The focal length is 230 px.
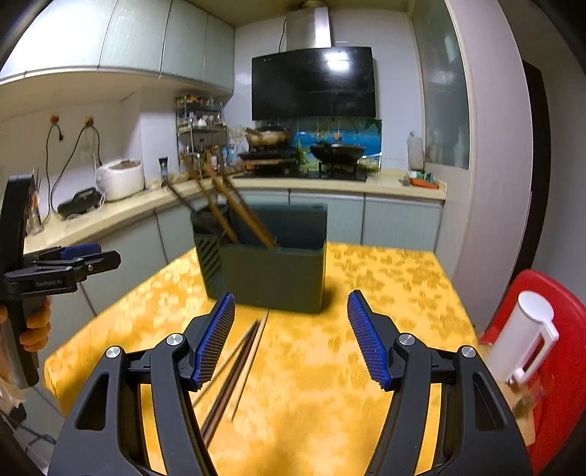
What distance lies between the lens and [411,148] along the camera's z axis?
1.191 meters

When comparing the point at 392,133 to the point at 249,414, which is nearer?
the point at 249,414

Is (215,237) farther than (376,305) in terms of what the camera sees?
No

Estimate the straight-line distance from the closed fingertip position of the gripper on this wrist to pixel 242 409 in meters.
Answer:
0.172

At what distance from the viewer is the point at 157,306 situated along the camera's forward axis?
1.175ft

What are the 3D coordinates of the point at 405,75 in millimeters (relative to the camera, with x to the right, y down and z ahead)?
(780, -1120, 1070)

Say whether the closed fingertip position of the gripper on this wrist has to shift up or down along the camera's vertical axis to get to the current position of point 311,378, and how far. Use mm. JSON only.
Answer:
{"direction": "down", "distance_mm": 130}

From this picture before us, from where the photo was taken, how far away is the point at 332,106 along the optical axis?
48.31 inches

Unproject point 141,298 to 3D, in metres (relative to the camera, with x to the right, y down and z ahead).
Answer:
(-0.305, 0.118, 0.377)

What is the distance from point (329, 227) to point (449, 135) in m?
0.755

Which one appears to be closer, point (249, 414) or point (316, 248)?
point (249, 414)

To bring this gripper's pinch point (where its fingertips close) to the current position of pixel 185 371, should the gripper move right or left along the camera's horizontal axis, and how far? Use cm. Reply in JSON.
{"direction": "left", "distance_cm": 3.8}

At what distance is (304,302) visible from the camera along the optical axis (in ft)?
1.118

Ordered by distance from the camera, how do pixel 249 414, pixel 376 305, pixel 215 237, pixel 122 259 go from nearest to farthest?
1. pixel 249 414
2. pixel 215 237
3. pixel 376 305
4. pixel 122 259

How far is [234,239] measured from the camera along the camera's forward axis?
1.101ft

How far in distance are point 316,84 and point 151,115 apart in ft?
3.487

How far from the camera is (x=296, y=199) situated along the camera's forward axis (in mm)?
1089

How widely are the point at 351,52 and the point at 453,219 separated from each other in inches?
46.72

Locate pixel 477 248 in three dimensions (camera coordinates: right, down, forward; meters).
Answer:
(0.689, 0.031, 0.622)

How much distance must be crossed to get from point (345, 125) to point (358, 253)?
116.4 centimetres

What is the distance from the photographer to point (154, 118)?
3.481 ft

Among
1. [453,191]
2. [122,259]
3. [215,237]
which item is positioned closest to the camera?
[215,237]

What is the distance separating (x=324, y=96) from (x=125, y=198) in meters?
1.321

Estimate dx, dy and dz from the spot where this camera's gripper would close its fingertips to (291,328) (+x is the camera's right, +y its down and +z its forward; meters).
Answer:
(0.000, 0.095, 0.192)

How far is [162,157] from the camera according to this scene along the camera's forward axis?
1.121 metres

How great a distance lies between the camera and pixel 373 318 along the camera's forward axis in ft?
0.293

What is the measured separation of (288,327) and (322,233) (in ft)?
0.495
